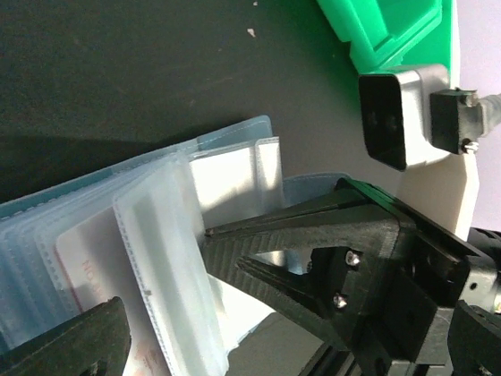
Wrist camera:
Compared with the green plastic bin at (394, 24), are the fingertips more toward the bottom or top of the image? The fingertips are nearer the bottom of the image than the green plastic bin at (394, 24).
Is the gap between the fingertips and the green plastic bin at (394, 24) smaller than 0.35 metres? yes
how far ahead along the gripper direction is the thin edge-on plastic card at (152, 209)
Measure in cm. Counting only the direction the gripper points, the thin edge-on plastic card at (152, 209) is ahead of the jaw tips by 3.2 centimetres.
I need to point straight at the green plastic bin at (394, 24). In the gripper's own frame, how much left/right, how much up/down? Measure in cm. In the gripper's own frame, pointing the fingers straight at the green plastic bin at (394, 24) calls for a shift of 8.3 centimetres to the right and 7.9 centimetres up.
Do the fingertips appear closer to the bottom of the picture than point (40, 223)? Yes.
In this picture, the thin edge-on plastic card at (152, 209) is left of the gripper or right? Horizontally, the thin edge-on plastic card at (152, 209) is offset from the gripper to the left.
